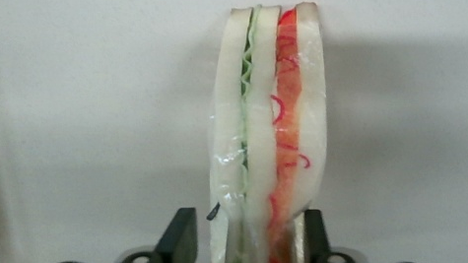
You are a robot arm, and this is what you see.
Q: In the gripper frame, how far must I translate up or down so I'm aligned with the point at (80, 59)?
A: Up by 69 mm
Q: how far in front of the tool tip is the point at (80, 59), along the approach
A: 60 mm
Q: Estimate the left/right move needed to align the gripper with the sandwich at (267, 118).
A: Right by 7 mm
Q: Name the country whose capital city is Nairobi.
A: Nairobi is the capital of Kenya.
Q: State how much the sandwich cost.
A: Can't tell from the photo.
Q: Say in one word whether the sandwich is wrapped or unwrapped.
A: Wrapped
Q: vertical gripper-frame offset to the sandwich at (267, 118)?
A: Up by 47 mm
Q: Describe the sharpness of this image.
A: The image is somewhat soft and grainy, with little fine detail.
